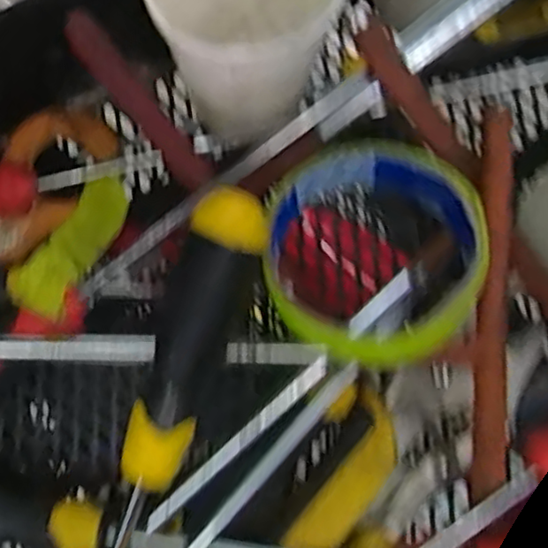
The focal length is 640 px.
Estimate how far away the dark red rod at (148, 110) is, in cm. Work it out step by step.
Endpoints: (67, 15), (205, 184)
Physical size ≈ 9.0 cm
Apparent size = √((205 − 67)² + (184 − 15)²) = 218 px
Distance = focal length × physical size ÷ apparent size = 640 × 9.0 ÷ 218 = 26.4 cm
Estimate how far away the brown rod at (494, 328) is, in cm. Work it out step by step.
Endpoints: (497, 105), (487, 495)
Physical size ≈ 15.5 cm
Apparent size = √((497 − 487)² + (495 − 105)²) = 390 px
Distance = focal length × physical size ÷ apparent size = 640 × 15.5 ÷ 390 = 25.4 cm
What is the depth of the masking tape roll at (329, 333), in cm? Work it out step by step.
Endpoints: (352, 141), (352, 360)
Physical size ≈ 8.7 cm
Apparent size = 360 − 141 = 219 px
Distance = focal length × physical size ÷ apparent size = 640 × 8.7 ÷ 219 = 25.4 cm
